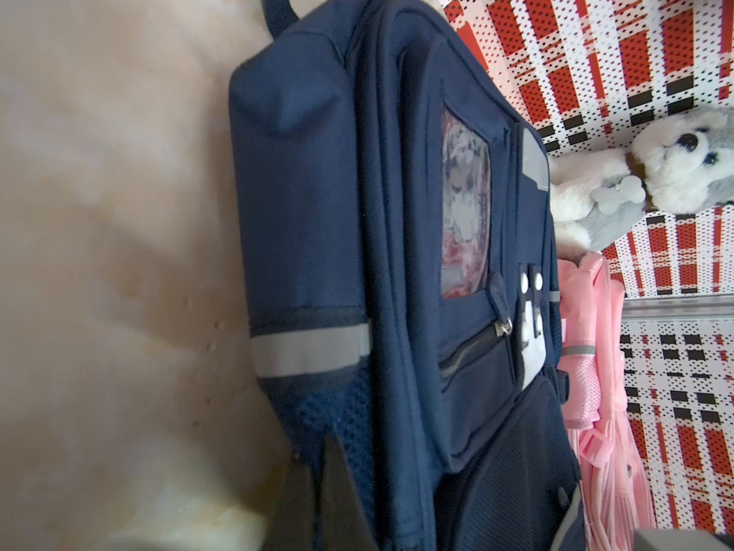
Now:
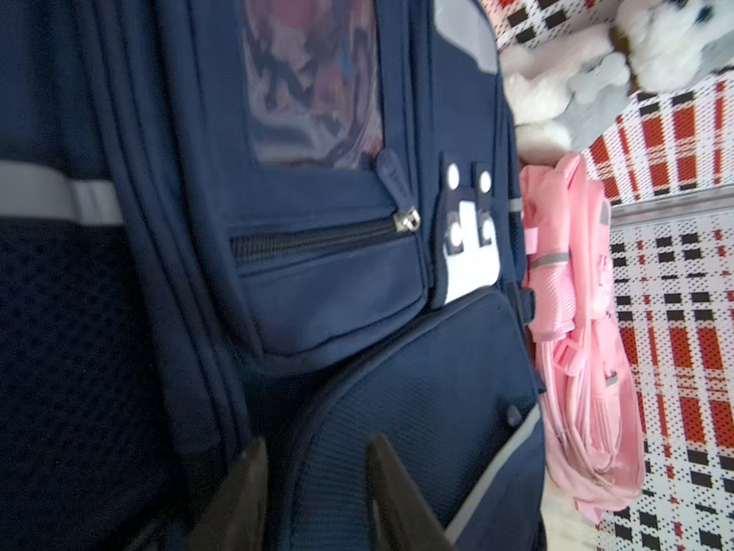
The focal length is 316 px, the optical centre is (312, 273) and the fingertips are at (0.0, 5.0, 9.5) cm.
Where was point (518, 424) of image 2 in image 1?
[567, 505]
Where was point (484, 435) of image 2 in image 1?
[545, 514]
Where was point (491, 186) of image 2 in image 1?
[542, 285]
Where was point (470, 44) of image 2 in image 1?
[534, 173]
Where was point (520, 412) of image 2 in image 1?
[566, 494]
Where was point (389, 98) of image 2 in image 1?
[494, 229]
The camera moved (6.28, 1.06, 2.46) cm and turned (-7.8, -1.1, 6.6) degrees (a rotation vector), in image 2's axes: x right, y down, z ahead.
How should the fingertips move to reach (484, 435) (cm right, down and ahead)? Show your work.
Match in image 1: (545, 514)
Lens distortion: small
With the camera's turn undone = (545, 514) rotated by (7.8, 1.1, -6.6) degrees = (557, 429)
Parallax in x = 557 − 484 = 73 px
Pixels from centre = 557 − 312 = 245 px
Depth = (focal length × move right − pixels from centre × move ahead) / parallax = (316 × 6.28 − 245 × 2.46) / 73 = (1984.48 − 602.7) / 73 = 1381.78 / 73 = 18.9 cm
Right of the camera ≈ 10.3 cm
Down from the camera ≈ 9.1 cm
Offset = (right, down, depth) − fingertips = (10.3, 9.1, 18.9) − (0.0, 5.0, 9.5) = (10.3, 4.1, 9.4) cm
Is that point where the fingertips would close? no
